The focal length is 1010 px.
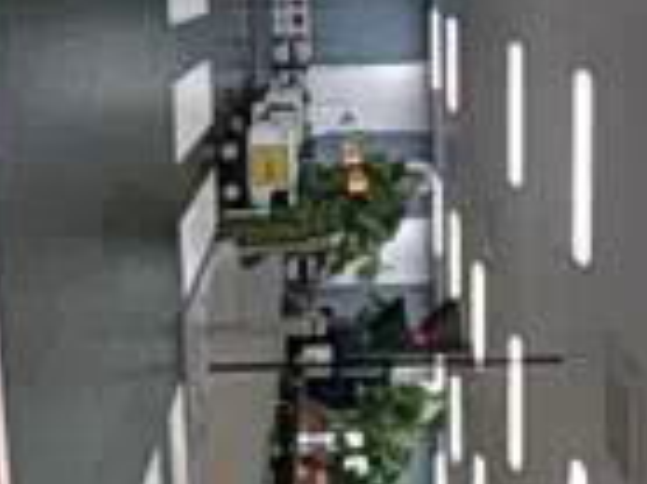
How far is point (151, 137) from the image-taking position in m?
5.814

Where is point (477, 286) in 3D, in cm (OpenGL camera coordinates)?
(156.7, -42.8, -1035.5)

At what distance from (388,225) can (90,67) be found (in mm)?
5322

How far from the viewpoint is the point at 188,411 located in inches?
264.47

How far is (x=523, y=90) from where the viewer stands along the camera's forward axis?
8306 millimetres

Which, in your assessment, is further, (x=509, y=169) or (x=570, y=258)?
(x=509, y=169)

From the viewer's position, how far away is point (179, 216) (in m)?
6.762

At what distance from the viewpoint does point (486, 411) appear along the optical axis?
10631 millimetres

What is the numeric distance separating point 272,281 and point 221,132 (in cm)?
196.7

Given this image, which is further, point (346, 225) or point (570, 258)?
point (346, 225)

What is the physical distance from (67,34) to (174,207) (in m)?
2.651

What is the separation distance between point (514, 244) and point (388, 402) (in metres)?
5.247

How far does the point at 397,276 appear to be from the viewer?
1096.3 cm

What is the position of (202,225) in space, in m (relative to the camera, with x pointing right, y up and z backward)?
(-0.910, 0.139, -7.706)

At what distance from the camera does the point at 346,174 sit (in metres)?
9.537

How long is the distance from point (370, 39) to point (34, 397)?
830.2cm

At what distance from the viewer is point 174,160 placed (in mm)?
6644

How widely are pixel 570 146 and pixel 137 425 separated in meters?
3.407

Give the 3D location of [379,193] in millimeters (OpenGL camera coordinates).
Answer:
(531, 477, -9523)

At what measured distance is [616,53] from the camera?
18.442ft
